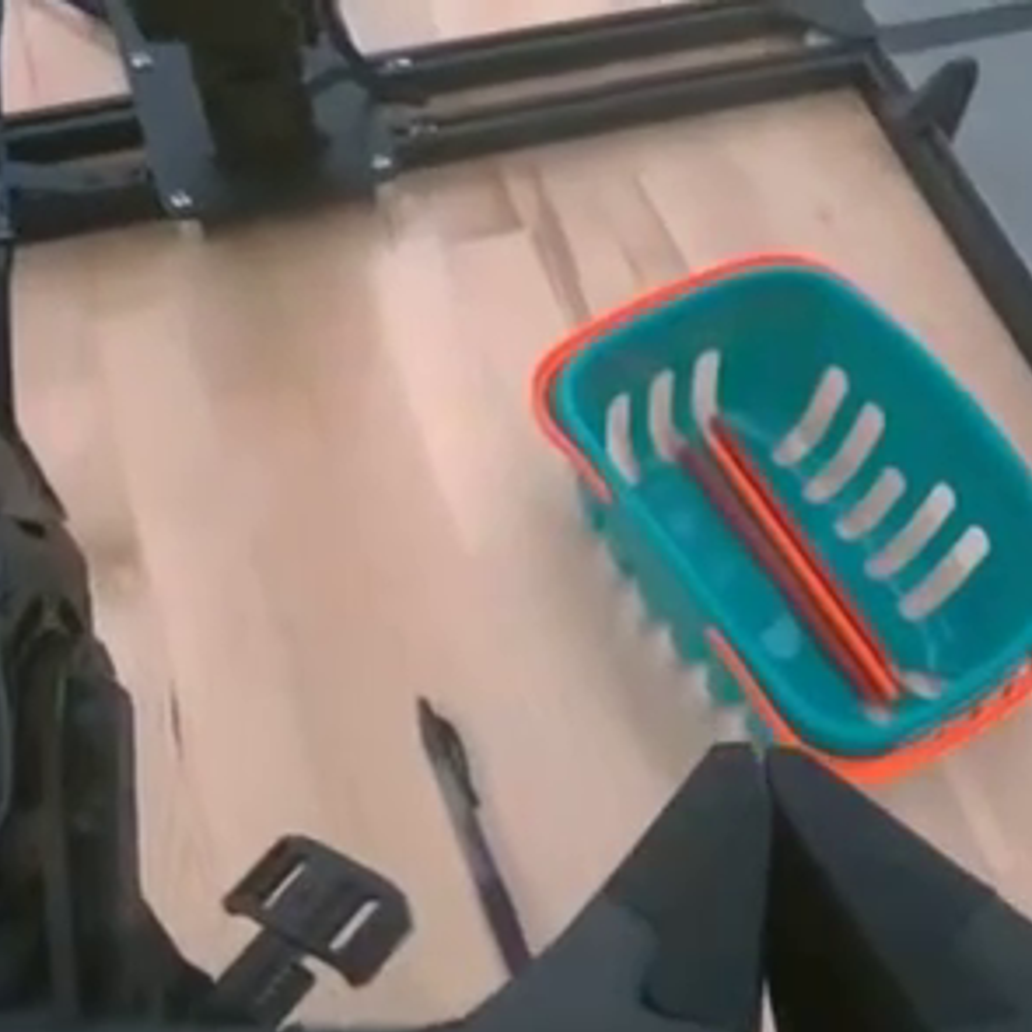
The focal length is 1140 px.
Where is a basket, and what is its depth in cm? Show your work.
Position in the image: (757, 344)
Opposite edges: (662, 288), (974, 732)
Size in the image = sqrt((974 - 662)^2 + (732 - 288)^2) = 543 px
Physical size ≈ 23.8 cm
Depth = focal length * physical size / size in the image = 1140 * 23.8 / 543 = 50.0 cm
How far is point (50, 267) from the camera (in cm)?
59.3
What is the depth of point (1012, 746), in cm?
54.1
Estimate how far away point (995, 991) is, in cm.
6.2
